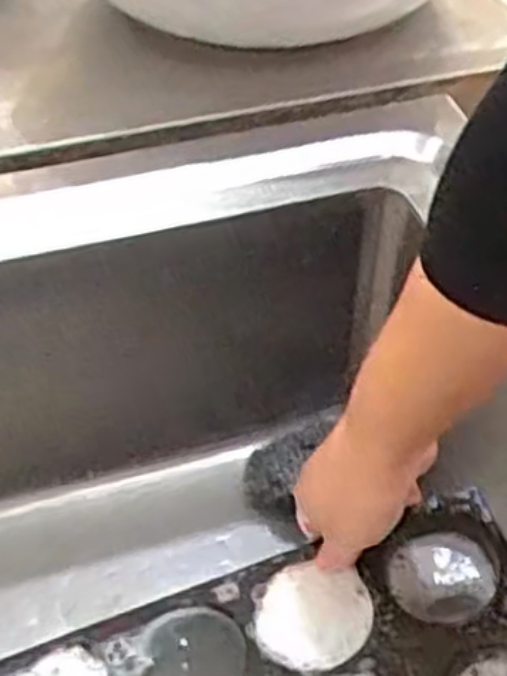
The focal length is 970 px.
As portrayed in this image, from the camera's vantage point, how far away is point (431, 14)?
73.0 cm

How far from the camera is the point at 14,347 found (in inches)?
26.35

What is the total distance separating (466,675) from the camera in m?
0.544

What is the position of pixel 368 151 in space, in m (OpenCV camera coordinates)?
(0.079, -0.129, 0.663)

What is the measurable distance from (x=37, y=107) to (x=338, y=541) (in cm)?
35.8

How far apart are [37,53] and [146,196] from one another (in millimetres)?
174

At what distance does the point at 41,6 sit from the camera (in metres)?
0.764

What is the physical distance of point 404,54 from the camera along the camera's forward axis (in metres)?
0.721

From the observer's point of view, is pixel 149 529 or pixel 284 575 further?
pixel 149 529

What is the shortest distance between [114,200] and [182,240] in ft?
0.168

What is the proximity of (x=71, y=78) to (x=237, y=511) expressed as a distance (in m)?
0.356

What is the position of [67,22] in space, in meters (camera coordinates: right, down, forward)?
(-0.145, -0.247, 0.752)

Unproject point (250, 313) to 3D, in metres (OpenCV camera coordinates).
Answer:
(-0.002, -0.019, 0.716)

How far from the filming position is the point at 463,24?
29.67 inches

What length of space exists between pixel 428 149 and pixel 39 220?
264 millimetres

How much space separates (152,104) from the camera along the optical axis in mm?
674

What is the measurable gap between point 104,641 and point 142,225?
0.844 feet

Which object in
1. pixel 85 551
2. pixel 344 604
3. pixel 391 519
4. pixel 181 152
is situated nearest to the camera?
pixel 391 519

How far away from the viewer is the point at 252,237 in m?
0.659

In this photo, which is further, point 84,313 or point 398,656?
point 84,313

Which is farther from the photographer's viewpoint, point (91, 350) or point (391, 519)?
point (91, 350)

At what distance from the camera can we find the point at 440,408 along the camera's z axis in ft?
1.570

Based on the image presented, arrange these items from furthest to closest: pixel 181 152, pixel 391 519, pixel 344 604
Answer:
pixel 181 152 > pixel 344 604 > pixel 391 519
